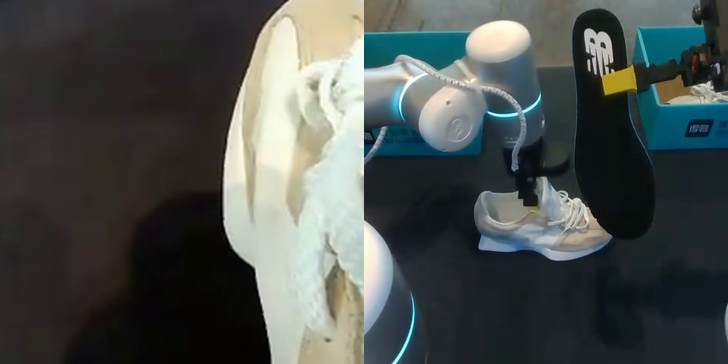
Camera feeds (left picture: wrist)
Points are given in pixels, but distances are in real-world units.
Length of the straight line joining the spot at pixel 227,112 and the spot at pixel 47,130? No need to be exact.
The distance of the spot at pixel 227,112 from the spot at pixel 47,130 is about 4in.
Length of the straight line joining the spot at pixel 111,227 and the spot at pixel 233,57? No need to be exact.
The distance of the spot at pixel 111,227 from the spot at pixel 233,57 is about 4in.
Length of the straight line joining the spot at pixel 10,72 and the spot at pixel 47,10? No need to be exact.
The distance of the spot at pixel 10,72 from the spot at pixel 47,10 is about 2in.
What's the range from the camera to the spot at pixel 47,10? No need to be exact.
The z-distance from the camera to the spot at pixel 47,10 is 9in.
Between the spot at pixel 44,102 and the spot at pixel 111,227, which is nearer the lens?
In the comparison between the spot at pixel 111,227 and the spot at pixel 44,102, the closer to the camera is the spot at pixel 111,227.
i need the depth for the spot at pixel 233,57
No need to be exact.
From where the picture was taken, the spot at pixel 233,57 is about 7in away.
